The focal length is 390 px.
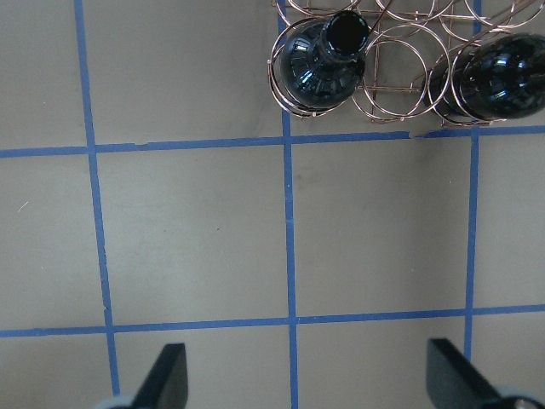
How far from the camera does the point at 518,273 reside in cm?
52.1

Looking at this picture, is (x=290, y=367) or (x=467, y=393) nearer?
(x=467, y=393)

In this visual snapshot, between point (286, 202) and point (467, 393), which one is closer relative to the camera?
point (467, 393)

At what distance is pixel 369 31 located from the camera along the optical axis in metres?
0.231

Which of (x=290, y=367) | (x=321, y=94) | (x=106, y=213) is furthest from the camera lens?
(x=290, y=367)

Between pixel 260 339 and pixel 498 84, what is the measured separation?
1.330 feet

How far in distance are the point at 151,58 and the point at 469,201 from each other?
0.436 meters

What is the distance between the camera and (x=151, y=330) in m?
0.525

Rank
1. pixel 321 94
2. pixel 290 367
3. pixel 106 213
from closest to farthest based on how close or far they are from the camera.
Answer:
1. pixel 321 94
2. pixel 106 213
3. pixel 290 367

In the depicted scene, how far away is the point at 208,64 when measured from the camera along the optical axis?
1.561 ft

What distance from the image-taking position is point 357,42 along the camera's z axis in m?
0.233

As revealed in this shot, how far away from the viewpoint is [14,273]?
51.0 cm

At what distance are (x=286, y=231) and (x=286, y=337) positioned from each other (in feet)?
0.481

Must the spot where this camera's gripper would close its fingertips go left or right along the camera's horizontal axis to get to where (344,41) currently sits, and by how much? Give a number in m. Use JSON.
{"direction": "right", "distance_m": 0.029}

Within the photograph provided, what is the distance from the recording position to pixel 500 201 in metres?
0.506

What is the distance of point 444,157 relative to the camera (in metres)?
0.497

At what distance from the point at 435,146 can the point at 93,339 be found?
51.4 cm

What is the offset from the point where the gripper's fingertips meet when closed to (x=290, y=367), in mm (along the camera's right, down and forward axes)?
(7, 166, 376)

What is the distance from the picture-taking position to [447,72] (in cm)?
40.3

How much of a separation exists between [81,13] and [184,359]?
47.1cm

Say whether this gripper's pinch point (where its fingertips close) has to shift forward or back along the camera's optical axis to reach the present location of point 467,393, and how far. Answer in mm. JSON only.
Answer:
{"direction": "back", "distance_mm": 46}

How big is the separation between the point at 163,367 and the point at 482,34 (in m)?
0.448

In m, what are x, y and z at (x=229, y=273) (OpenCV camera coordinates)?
(-0.063, 0.093, 0.515)

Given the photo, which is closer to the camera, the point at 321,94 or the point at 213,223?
the point at 321,94

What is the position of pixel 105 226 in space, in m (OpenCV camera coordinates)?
(-0.221, 0.031, 0.503)

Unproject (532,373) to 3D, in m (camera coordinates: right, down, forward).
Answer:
(0.355, 0.239, 0.543)

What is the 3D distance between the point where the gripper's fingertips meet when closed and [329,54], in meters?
0.172
